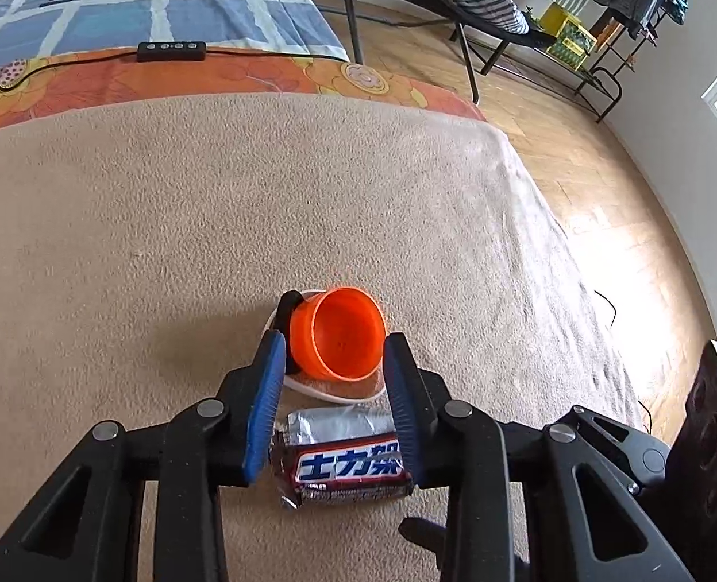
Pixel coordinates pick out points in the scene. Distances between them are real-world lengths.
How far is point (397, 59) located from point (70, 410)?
53.77 inches

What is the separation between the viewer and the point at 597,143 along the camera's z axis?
1715mm

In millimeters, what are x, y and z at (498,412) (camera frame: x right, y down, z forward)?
(96, 84, 219)

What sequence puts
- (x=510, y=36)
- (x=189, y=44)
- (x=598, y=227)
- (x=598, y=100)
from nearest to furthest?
(x=189, y=44) → (x=510, y=36) → (x=598, y=227) → (x=598, y=100)

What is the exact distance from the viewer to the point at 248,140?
0.717 feet

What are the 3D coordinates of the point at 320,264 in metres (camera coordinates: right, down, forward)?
(-0.022, -0.016, 0.208)

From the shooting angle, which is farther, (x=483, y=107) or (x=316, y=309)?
(x=483, y=107)

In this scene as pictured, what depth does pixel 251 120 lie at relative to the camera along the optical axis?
0.224 metres

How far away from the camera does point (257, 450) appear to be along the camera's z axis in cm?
7.2

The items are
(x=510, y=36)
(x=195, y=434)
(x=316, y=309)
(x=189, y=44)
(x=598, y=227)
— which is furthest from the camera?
(x=598, y=227)

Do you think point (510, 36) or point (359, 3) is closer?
point (510, 36)

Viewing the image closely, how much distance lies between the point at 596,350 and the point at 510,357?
0.491ft

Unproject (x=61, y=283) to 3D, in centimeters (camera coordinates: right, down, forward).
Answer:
(-15.3, 0.1, 13.6)

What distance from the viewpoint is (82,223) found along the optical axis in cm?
15.2

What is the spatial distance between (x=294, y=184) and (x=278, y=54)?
0.660 ft

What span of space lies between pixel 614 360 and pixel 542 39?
98.3 cm

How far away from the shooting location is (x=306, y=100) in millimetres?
254

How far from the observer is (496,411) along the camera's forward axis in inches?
8.59

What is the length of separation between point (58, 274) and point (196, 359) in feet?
0.297

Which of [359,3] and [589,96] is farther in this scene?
[589,96]

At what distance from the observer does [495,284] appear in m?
0.269

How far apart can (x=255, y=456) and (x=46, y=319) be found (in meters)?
0.146

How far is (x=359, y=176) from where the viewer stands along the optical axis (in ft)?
0.824
